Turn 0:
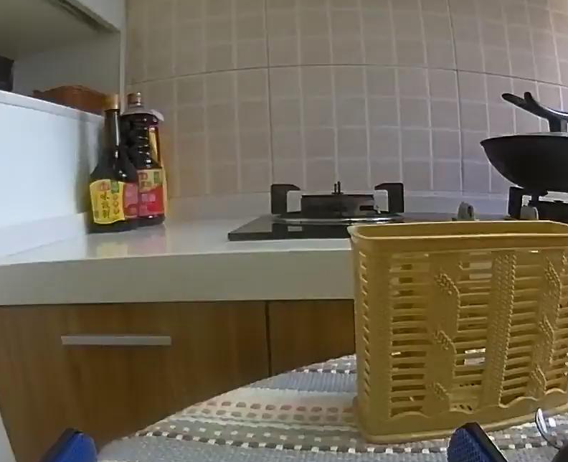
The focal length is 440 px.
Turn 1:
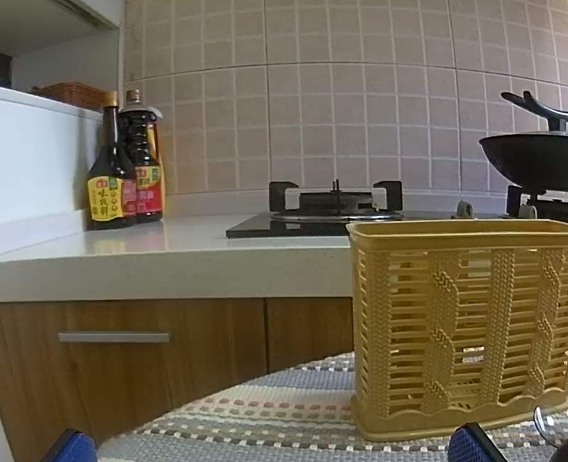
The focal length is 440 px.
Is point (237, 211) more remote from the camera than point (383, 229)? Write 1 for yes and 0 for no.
1
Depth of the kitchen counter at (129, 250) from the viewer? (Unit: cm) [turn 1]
46.3 centimeters.
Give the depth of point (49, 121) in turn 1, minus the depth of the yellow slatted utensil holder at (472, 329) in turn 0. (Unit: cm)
43.0 centimeters.
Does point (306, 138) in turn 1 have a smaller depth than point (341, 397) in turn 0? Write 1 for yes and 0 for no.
0
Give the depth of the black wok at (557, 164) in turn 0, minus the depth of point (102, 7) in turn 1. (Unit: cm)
-24.6 centimeters.
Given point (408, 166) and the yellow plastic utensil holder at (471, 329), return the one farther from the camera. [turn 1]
Point (408, 166).
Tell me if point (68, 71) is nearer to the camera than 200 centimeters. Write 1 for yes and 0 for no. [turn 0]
1
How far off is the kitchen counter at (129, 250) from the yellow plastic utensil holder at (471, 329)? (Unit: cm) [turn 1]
35.5 centimeters.
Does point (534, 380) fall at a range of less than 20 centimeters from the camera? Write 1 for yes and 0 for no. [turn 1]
0
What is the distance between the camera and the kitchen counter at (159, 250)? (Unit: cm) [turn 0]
46.7 centimeters.
